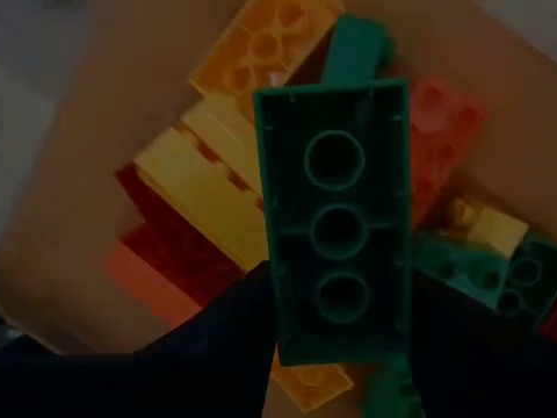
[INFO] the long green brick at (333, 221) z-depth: 9.0cm
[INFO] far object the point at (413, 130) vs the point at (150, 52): The point at (150, 52)
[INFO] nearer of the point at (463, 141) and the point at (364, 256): The point at (364, 256)
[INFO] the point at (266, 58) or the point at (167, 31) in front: The point at (266, 58)
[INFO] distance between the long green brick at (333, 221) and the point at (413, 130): 8.2cm
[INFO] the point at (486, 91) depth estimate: 16.1cm
